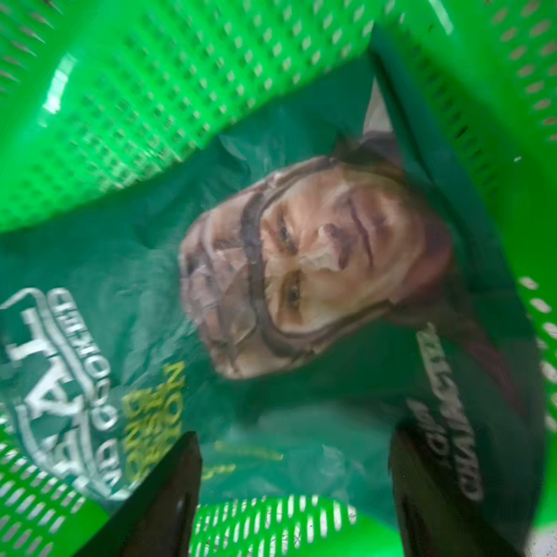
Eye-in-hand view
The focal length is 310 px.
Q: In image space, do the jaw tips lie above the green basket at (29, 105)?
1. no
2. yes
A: 1.
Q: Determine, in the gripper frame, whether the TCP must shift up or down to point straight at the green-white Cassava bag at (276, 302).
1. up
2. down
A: 1.
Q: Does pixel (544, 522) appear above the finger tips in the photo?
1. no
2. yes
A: 1.
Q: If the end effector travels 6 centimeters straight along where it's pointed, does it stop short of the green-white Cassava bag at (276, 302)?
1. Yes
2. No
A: 2.
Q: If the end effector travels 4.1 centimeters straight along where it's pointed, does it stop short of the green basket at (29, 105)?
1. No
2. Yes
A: 2.
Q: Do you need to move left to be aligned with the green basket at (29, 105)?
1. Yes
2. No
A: 1.
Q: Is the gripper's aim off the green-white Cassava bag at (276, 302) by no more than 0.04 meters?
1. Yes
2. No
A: 1.
